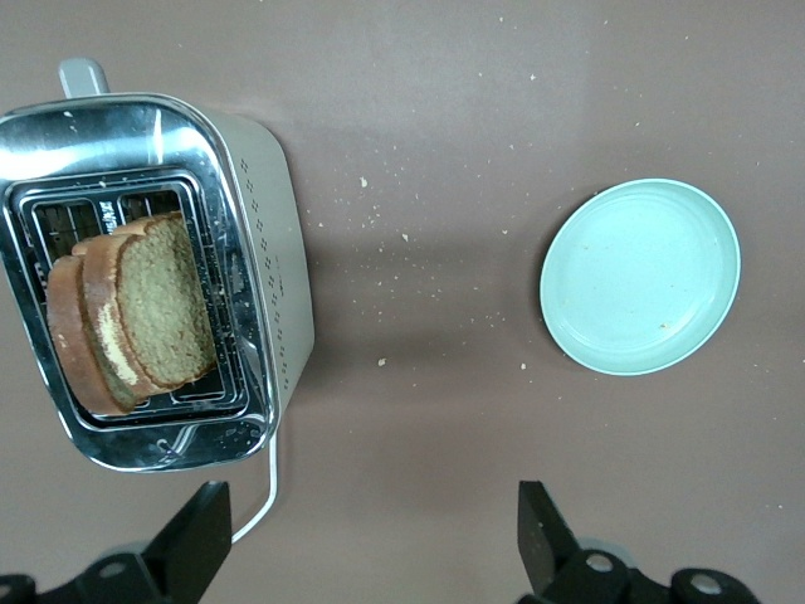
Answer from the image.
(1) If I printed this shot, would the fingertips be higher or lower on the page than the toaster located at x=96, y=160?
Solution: lower
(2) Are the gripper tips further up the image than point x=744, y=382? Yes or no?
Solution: no
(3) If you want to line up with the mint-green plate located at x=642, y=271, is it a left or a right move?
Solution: right
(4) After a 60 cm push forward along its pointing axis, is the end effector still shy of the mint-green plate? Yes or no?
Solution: no
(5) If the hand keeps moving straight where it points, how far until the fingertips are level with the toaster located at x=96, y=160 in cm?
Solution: 12.8 cm
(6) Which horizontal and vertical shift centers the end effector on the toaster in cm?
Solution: 17.0 cm to the left; 13.7 cm up
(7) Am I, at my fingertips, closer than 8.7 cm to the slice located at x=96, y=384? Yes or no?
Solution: no
